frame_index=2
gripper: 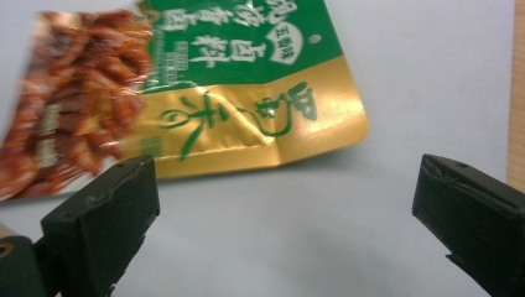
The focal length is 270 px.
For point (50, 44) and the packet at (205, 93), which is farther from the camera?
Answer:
point (50, 44)
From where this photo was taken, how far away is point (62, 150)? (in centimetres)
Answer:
16.5 cm
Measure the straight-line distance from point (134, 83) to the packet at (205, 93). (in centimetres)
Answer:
4.9 cm
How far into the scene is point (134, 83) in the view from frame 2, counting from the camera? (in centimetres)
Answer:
18.0 cm
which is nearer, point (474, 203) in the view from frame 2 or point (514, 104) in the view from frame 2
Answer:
point (474, 203) in the view from frame 2
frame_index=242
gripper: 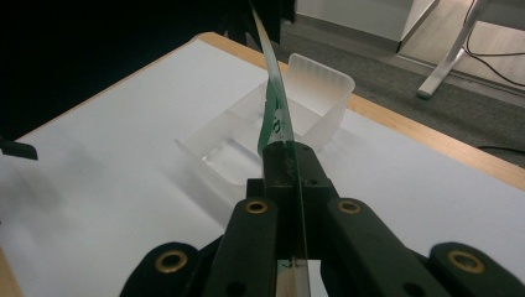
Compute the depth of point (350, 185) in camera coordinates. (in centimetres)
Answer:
37.9 cm
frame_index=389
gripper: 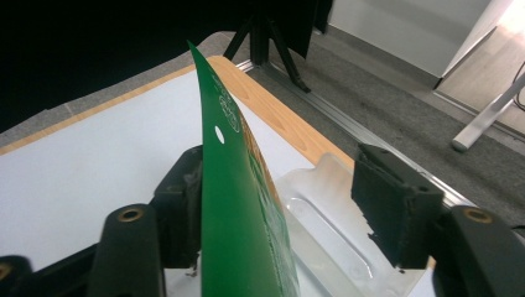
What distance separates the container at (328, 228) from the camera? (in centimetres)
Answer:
31.1 cm
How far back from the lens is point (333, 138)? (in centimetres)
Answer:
126.1 cm
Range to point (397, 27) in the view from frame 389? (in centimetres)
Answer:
143.9 cm
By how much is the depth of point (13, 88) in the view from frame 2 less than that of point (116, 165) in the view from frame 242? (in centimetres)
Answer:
21.9 cm
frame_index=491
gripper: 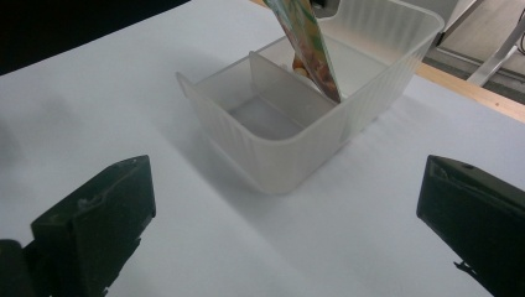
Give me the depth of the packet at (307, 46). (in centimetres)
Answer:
22.8 cm
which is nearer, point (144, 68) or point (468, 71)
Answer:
point (144, 68)
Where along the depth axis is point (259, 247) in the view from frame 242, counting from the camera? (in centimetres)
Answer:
5.7 cm
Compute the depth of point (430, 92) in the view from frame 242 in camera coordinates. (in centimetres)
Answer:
137.6 cm
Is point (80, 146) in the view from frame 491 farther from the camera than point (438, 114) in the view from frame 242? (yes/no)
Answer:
no
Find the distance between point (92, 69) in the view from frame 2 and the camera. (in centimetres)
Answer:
18.8 cm
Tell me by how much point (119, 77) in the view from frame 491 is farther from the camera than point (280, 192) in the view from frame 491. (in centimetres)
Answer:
12.6 cm
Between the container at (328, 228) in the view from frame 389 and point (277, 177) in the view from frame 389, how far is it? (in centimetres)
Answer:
9.0 cm
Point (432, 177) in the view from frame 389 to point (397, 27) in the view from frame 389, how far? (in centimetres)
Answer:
83.2 cm
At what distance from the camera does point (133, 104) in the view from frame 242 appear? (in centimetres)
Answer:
51.4 cm
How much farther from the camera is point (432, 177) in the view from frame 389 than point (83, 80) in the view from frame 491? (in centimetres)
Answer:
75.5 cm
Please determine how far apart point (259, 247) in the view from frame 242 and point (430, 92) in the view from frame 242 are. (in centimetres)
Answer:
160.8 cm
